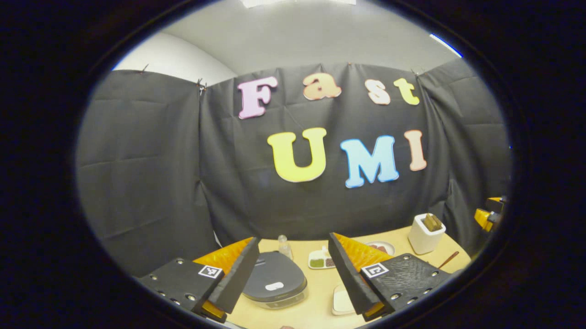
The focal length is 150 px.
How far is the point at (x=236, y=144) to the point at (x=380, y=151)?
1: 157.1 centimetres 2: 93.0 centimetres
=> 2
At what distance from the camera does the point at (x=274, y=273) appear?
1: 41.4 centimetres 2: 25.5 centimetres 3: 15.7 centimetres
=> 1
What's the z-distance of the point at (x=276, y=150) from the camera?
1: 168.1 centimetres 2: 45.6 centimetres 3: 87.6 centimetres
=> 3
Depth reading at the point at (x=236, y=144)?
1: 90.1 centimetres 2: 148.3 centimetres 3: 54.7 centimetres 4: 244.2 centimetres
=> 1
